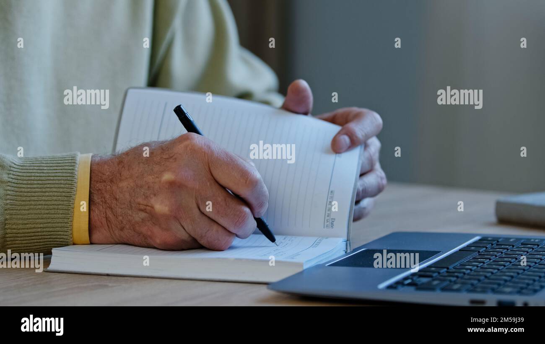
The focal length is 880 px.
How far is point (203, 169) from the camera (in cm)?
60.9
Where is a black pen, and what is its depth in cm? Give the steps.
Location: (195, 130)
Edge pixels: (177, 106), (277, 245)
Apparent size = sqrt((277 - 177)^2 + (245 - 106)^2) = 171 px
True size: about 12.7 cm
Depth = focal length * true size / apparent size = 880 * 12.7 / 171 = 65.4 cm
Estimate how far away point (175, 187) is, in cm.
60.8
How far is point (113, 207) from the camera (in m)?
0.630
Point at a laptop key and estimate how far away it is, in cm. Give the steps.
Location: (452, 259)
Edge pixels: (430, 267), (474, 252)
Apparent size = sqrt((474 - 430)^2 + (267 - 252)^2) = 46 px
True size: about 3.1 cm
Depth = focal length * true size / apparent size = 880 * 3.1 / 46 = 59.3 cm
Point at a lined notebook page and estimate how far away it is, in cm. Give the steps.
Location: (235, 251)
Edge pixels: (56, 249), (342, 240)
Apparent size = sqrt((342 - 56)^2 + (249 - 240)^2) = 286 px
True size: about 19.8 cm
Depth = focal length * true size / apparent size = 880 * 19.8 / 286 = 60.9 cm
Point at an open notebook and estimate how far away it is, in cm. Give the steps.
Location: (286, 182)
Edge pixels: (53, 251), (356, 182)
Apparent size = sqrt((356 - 53)^2 + (251 - 182)^2) = 311 px
True size: about 23.8 cm
Depth = focal length * true size / apparent size = 880 * 23.8 / 311 = 67.3 cm
